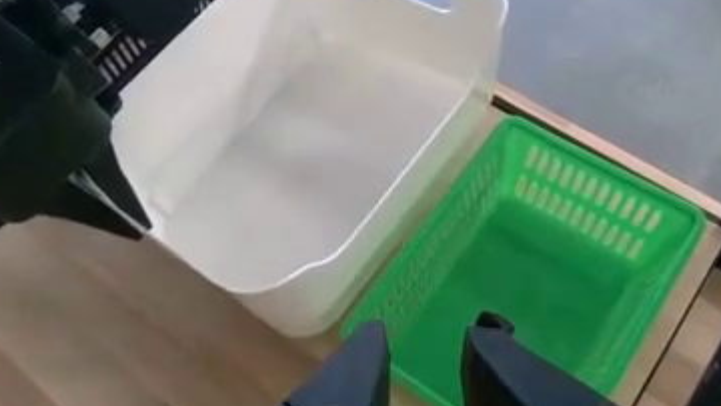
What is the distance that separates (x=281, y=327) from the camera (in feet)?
1.19

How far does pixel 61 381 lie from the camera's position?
0.40 meters

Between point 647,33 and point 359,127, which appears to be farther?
point 647,33

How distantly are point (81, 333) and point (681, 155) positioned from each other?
1350 millimetres

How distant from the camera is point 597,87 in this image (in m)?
1.53

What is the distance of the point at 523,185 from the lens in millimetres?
396

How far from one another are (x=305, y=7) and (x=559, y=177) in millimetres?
222

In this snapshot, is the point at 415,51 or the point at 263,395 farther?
the point at 415,51

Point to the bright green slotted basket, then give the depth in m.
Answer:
[555,265], 0.390 m

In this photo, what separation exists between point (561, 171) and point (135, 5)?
0.782ft

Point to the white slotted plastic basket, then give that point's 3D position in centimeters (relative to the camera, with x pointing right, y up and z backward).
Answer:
[317,137], at (-2.9, 4.4, -44.6)

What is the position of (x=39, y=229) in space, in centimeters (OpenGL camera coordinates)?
(-22.7, -1.9, -45.9)

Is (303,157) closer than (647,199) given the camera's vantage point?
No

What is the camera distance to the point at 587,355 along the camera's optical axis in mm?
361

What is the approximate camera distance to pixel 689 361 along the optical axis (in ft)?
1.24

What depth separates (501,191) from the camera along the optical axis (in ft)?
1.33

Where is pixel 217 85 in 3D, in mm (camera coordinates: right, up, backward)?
(-95, 78, -440)

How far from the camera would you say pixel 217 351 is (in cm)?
40.3

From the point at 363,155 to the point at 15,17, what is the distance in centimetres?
24.9
